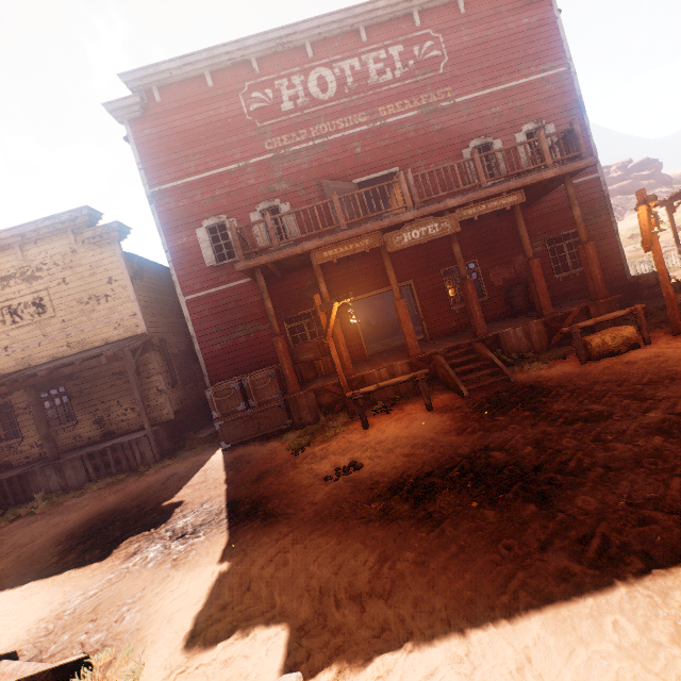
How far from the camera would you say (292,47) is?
1210 cm

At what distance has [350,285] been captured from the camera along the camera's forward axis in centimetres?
1241

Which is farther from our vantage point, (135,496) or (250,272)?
(250,272)

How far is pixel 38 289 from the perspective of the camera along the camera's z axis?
12055 millimetres

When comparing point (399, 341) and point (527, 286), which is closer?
point (527, 286)

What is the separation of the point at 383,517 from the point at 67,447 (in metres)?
13.2

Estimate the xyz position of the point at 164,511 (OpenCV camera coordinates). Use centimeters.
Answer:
(-339, 329, 655)

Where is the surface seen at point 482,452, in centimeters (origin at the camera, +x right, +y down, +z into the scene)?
(211, 167, 506)

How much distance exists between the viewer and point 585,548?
2871mm

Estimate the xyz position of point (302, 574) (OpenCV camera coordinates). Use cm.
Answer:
(-40, 248, 362)

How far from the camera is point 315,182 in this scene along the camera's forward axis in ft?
40.3

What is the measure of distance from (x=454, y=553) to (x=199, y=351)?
1112cm

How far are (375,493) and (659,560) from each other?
2995 mm

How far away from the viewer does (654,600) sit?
2.30 metres

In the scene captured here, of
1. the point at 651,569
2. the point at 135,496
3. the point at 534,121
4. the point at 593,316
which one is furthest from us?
the point at 534,121

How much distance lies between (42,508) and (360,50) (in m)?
17.4

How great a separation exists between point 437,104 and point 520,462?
12.8 metres

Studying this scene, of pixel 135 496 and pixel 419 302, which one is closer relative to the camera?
pixel 135 496

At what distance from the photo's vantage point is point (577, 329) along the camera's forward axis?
7.64m

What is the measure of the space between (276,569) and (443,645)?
205cm

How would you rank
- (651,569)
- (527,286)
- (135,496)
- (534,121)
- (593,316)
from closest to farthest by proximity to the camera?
1. (651,569)
2. (135,496)
3. (593,316)
4. (527,286)
5. (534,121)

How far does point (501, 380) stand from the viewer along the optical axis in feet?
26.2

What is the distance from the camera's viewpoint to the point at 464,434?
5879 millimetres
